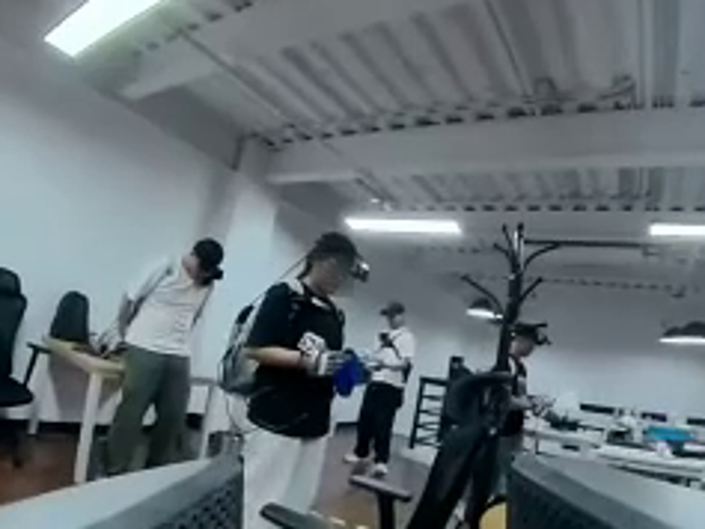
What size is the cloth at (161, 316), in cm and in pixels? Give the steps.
Real span ≈ 52.9 cm
Edge pixels: (151, 350), (180, 262)
Apparent span = sqrt((180 - 151)^2 + (350 - 262)^2) = 93 px
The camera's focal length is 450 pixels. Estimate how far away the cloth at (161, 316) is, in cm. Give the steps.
Depth = focal length * real span / apparent span = 450 * 52.9 / 93 = 256.0 cm
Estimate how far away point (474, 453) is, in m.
1.04
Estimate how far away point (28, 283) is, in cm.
260.2
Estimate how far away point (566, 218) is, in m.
4.44
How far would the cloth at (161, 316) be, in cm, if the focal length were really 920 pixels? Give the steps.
Depth = focal length * real span / apparent span = 920 * 52.9 / 93 = 523.3 cm
